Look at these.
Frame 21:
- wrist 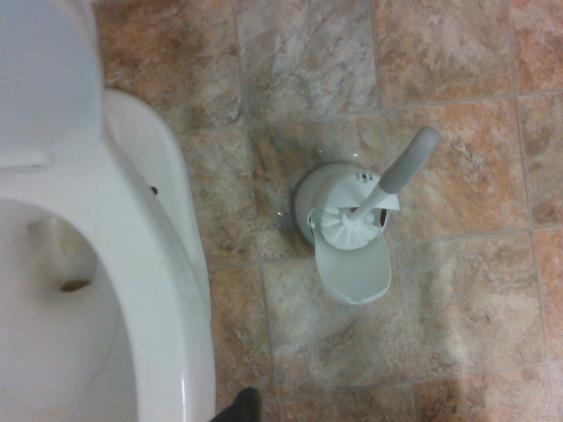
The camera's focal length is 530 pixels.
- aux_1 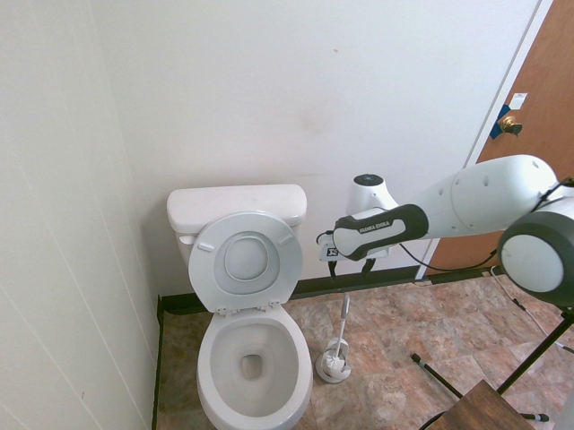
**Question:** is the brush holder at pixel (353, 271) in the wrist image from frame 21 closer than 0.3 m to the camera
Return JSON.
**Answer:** {"estimate": false}

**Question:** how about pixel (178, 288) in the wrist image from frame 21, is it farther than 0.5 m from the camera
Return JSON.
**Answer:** {"estimate": false}

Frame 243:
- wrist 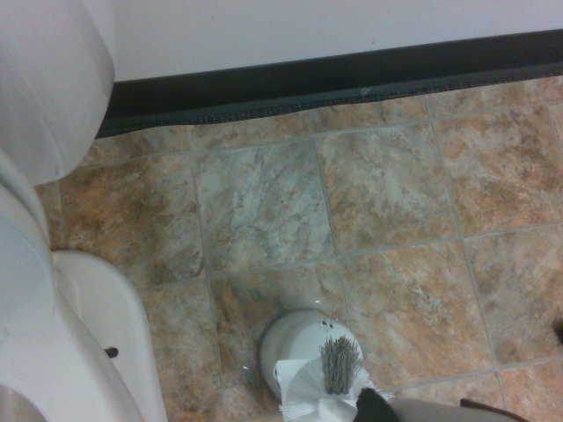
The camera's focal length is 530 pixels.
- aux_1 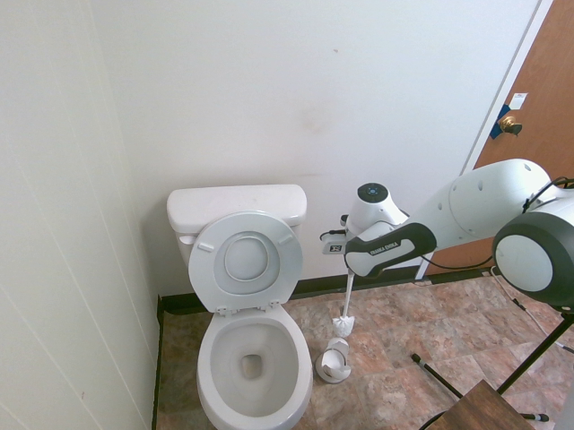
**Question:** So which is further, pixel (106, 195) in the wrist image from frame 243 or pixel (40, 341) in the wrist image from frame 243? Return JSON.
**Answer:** {"estimate": "pixel (106, 195) in the wrist image from frame 243"}

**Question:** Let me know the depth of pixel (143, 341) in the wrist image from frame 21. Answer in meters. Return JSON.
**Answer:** {"estimate_m": 0.393}

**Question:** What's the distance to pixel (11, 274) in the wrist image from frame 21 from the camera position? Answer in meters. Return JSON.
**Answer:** {"estimate_m": 0.613}

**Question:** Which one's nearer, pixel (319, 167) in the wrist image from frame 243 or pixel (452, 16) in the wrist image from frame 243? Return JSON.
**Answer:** {"estimate": "pixel (452, 16) in the wrist image from frame 243"}

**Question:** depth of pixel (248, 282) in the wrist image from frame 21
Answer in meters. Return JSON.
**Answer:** {"estimate_m": 0.772}

